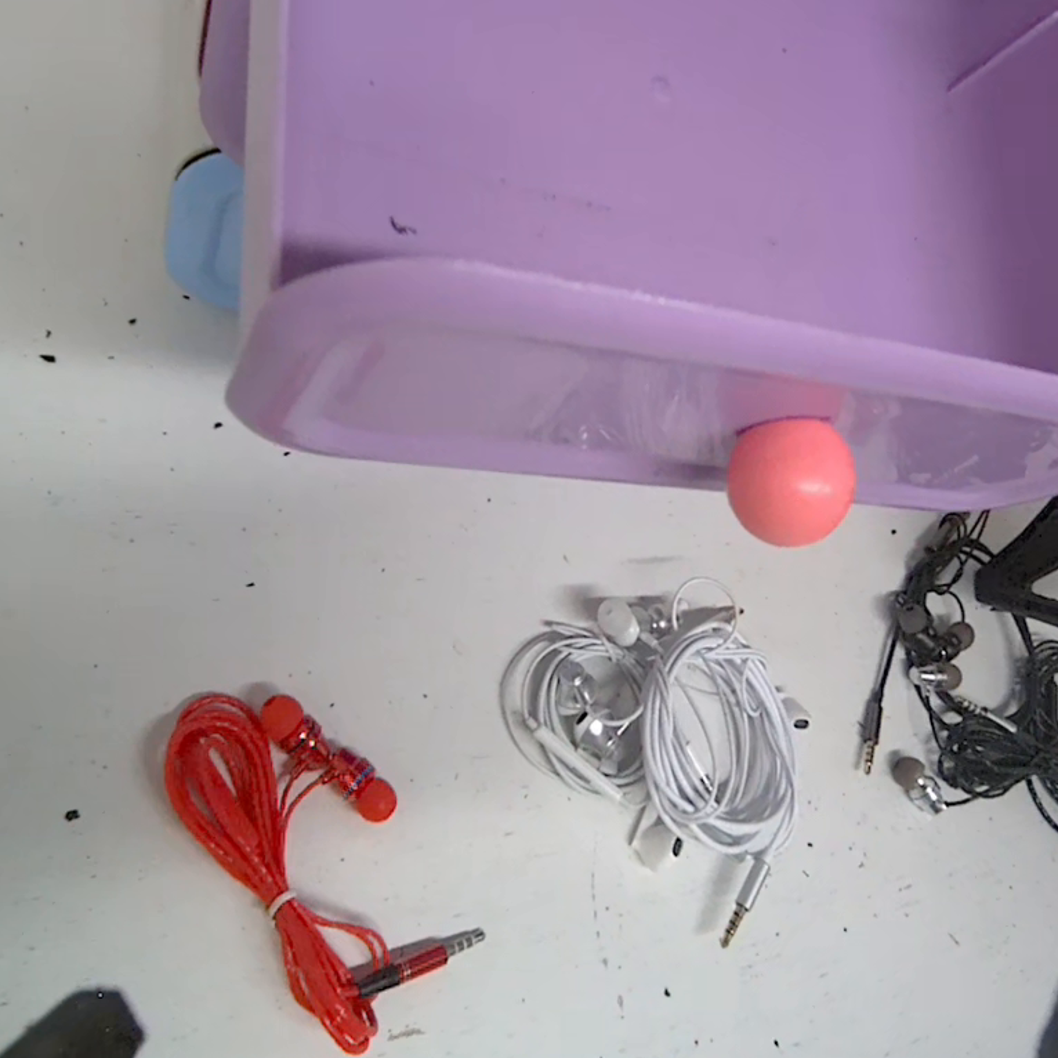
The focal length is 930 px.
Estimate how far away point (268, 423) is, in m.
0.146
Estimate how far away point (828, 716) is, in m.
0.380
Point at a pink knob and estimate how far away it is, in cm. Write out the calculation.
Position in the image: (793, 463)
Edges: (728, 482), (855, 482)
Span in the image = 855 - 728 = 127 px
True span ≈ 2.3 cm
Depth = focal length · true span / span in the image = 930 · 2.3 / 127 = 16.8 cm
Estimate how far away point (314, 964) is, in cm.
24.3
